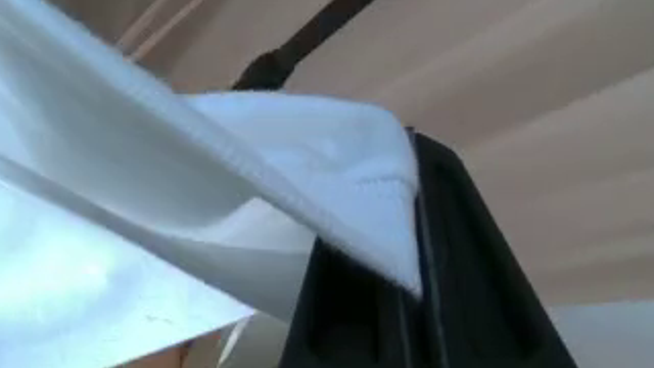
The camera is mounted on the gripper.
lens-to-spot at pixel (227, 25) distance (millimetres) = 974
estimated depth of the spot at pixel (452, 46) (millimetres) = 834
the spot at pixel (638, 289) distance from the spot at pixel (90, 7) (millimetres) = 1132
